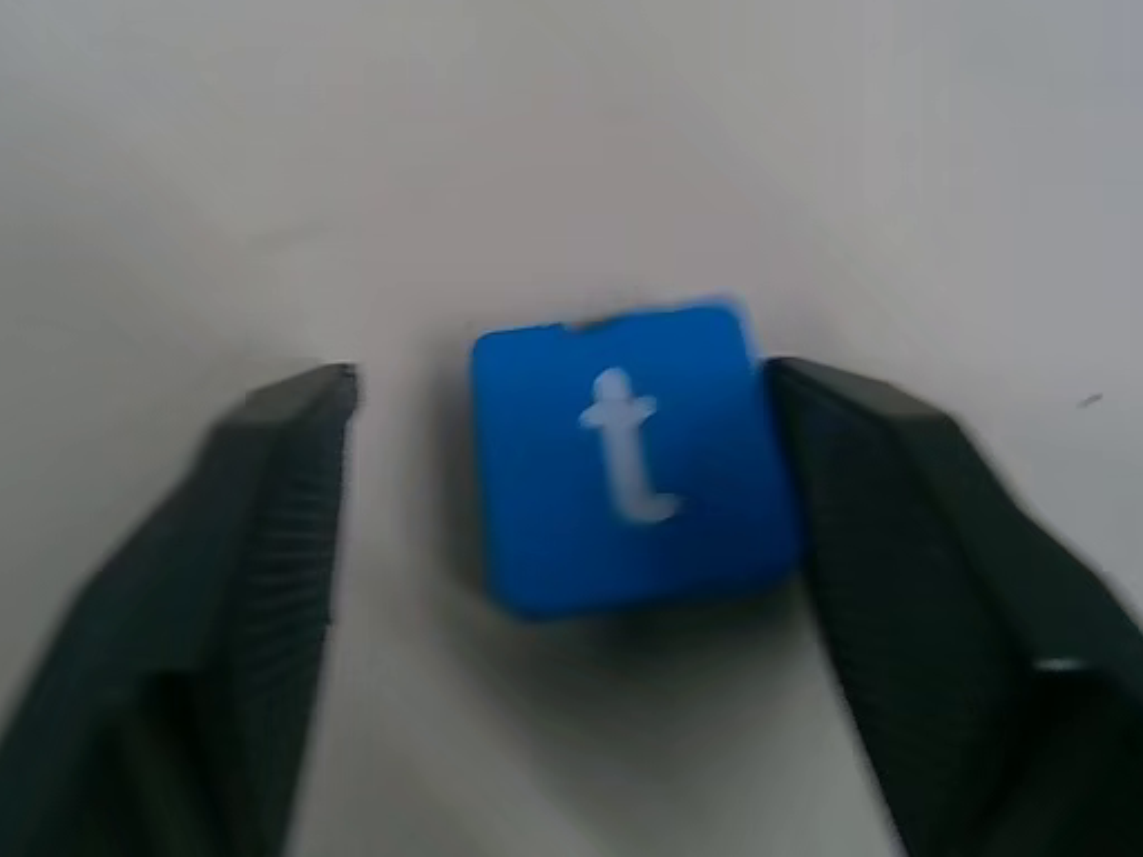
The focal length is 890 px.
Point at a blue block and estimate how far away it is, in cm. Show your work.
Position in the image: (628, 449)
Edges: (480, 480), (775, 441)
Apparent span = √((775 - 480)² + (480 - 441)²) = 298 px
True span ≈ 3.3 cm
Depth = focal length · true span / apparent span = 890 · 3.3 / 298 = 9.9 cm
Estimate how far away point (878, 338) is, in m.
0.117
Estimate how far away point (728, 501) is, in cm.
9.5
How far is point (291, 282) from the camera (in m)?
0.130
